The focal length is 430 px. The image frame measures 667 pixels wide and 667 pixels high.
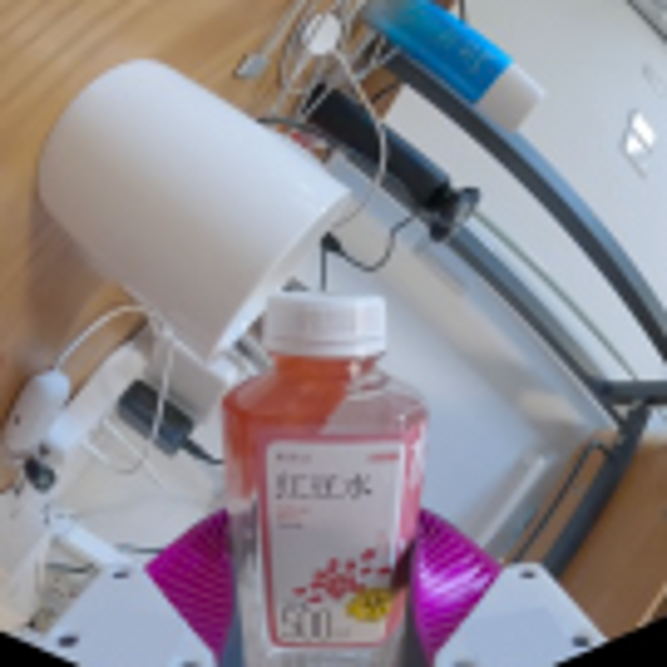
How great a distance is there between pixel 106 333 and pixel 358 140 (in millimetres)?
229

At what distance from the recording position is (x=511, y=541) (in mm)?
486

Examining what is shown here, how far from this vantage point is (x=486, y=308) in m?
0.51

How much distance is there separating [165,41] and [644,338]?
0.74 meters

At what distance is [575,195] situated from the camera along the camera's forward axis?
0.30 m

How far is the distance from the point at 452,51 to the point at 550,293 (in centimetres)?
38.0

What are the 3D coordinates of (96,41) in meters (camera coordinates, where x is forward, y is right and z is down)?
(0.090, -0.069, -0.087)

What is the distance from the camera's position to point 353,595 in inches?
4.17

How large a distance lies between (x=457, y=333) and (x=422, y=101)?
313mm

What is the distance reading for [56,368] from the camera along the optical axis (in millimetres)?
230

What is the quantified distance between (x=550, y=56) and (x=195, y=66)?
75.8cm

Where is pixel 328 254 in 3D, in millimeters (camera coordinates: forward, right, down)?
(468, -5, -87)

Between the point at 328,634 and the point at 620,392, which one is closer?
the point at 328,634

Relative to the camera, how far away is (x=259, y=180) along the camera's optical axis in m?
0.11

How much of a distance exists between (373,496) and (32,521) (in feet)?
1.02

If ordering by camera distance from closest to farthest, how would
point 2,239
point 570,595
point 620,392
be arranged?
point 2,239 → point 570,595 → point 620,392

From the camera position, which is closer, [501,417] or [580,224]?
[580,224]

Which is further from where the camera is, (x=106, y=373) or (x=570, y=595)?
(x=570, y=595)

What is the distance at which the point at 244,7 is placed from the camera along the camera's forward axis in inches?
5.41

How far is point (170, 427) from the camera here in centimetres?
32.9

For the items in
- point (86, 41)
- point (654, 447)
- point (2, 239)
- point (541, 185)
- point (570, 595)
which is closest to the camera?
point (86, 41)

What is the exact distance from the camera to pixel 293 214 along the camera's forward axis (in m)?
0.11

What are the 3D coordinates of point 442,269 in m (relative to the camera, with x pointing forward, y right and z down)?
(0.495, 0.128, -0.076)
